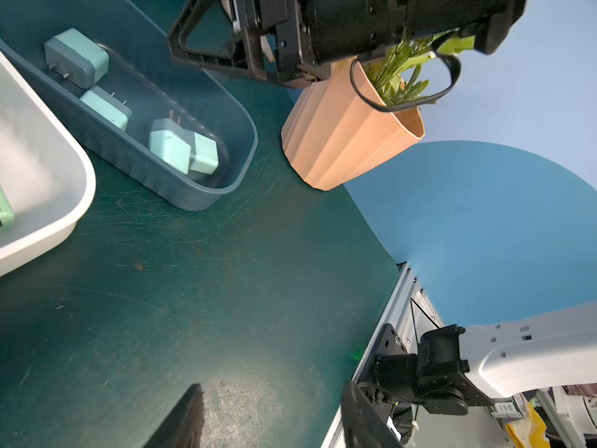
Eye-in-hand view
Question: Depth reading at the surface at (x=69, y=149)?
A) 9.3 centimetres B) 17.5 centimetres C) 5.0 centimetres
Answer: B) 17.5 centimetres

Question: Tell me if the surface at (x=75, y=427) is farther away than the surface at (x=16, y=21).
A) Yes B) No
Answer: B) No

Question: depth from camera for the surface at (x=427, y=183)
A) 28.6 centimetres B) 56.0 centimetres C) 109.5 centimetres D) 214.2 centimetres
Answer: B) 56.0 centimetres

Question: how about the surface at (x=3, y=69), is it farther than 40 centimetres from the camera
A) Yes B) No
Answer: B) No

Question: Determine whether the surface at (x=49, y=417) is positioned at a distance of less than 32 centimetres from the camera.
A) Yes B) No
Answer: A) Yes

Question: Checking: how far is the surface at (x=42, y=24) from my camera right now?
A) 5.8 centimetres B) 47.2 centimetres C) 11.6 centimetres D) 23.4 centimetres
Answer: D) 23.4 centimetres

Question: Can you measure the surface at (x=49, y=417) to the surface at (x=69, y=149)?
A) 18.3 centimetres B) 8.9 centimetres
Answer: A) 18.3 centimetres

